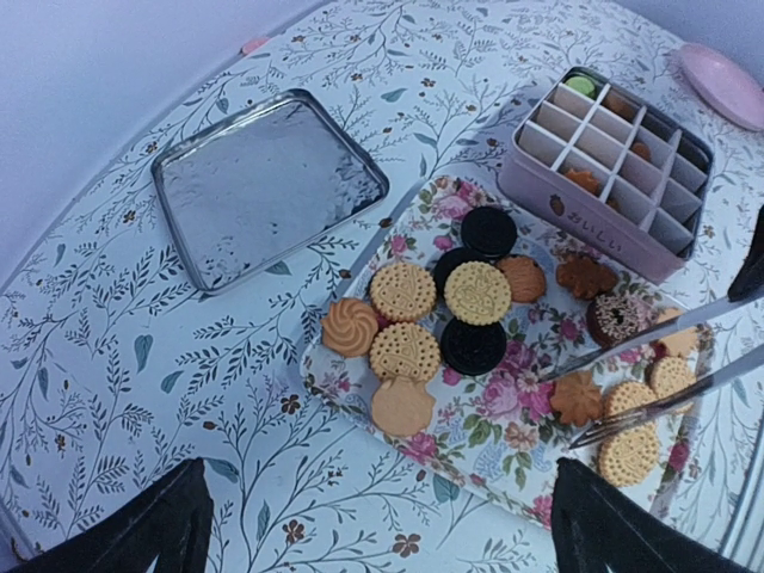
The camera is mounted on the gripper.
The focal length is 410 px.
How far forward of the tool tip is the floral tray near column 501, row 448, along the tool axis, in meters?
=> 0.118 meters ahead.
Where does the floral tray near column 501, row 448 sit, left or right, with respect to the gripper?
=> Easy: right.
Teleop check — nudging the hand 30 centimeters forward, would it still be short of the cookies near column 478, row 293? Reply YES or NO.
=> NO
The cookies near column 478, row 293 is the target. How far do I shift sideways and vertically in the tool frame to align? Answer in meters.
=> To center the cookies near column 478, row 293 on the tool axis, the gripper moves 0.069 meters to the right and 0.041 meters down.
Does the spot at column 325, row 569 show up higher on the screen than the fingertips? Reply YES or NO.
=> NO.
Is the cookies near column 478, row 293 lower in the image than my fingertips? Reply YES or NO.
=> NO.
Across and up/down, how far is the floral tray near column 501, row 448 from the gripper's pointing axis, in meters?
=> Move the gripper 0.083 meters to the right and 0.125 meters down.
